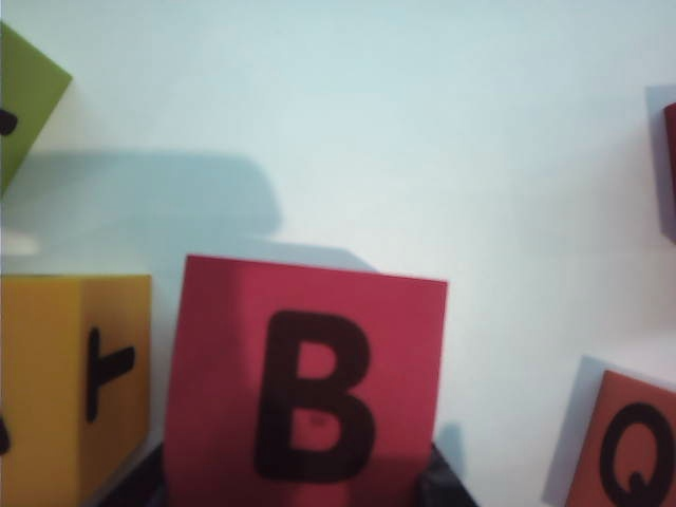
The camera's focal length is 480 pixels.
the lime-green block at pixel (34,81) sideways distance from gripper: Left: 80 mm
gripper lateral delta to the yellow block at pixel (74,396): Left: 49 mm
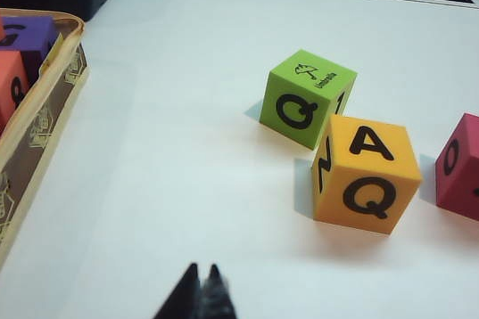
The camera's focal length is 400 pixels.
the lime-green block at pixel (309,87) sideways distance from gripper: Right: 56 mm
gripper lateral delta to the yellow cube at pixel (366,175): Right: 79 mm
